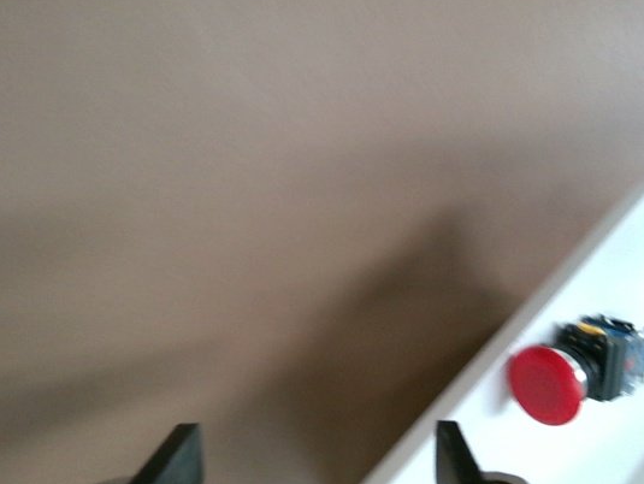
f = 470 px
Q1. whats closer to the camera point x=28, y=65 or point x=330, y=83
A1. point x=28, y=65

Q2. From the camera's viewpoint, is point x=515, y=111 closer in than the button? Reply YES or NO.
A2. NO

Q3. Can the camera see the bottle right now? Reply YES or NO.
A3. NO

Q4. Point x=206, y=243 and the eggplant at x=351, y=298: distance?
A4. I don't see any eggplant in this image.

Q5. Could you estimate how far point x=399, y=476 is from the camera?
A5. 20.6 centimetres

